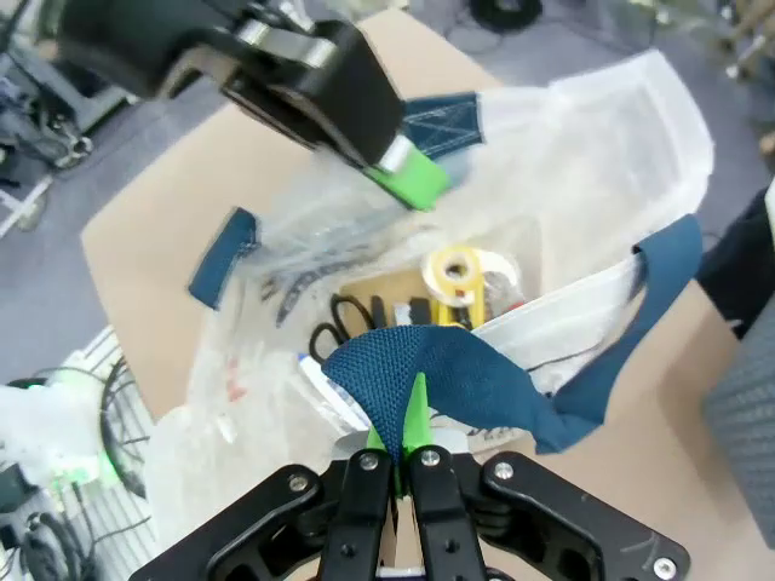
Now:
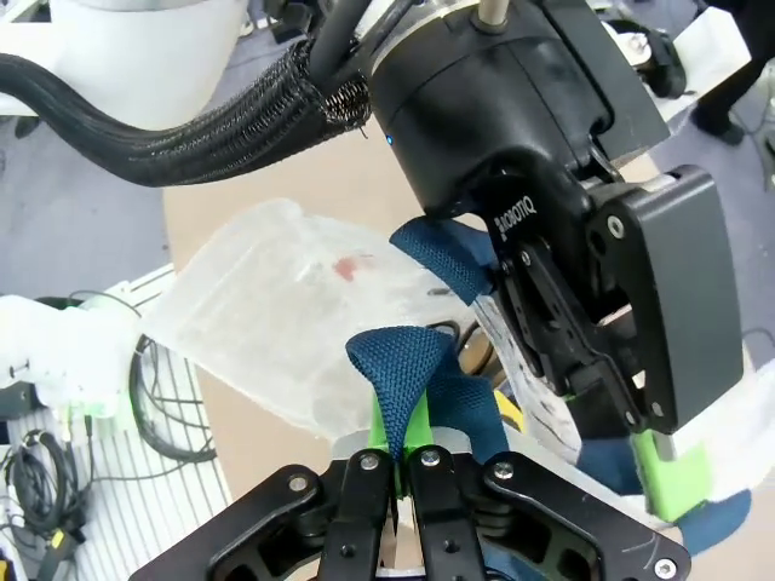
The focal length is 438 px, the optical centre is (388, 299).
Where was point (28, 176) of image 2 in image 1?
out of view
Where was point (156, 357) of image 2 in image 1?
[121, 412]
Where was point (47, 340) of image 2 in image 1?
[18, 417]
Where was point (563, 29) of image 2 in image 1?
out of view
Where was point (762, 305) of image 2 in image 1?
[700, 212]
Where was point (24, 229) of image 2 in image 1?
out of view
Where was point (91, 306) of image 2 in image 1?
[54, 382]
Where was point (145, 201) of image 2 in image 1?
[88, 280]
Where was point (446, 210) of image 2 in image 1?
moved
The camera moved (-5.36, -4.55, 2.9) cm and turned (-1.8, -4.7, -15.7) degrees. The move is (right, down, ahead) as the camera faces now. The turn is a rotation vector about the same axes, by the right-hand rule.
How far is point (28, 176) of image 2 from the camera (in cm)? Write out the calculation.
In image 1: out of view, so can't triangulate
Estimated depth ≈ 201.4 cm
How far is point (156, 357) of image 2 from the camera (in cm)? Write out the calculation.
In image 1: (121, 412)
Lens distortion: too large to triangulate
Estimated depth ≈ 62.6 cm
